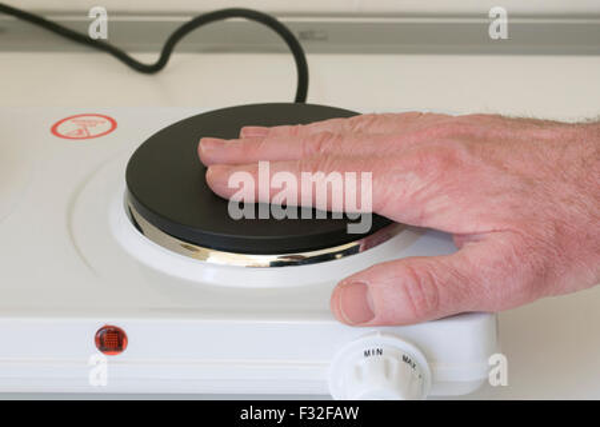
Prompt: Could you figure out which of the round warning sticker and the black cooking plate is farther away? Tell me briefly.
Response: The round warning sticker, I'd say.

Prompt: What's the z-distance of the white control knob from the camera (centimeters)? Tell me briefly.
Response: Roughly 53.6 cm.

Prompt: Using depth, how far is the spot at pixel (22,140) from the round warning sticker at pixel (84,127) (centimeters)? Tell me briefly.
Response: Estimated: 3.9 cm.

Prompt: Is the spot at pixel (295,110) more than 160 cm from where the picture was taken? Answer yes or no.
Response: no

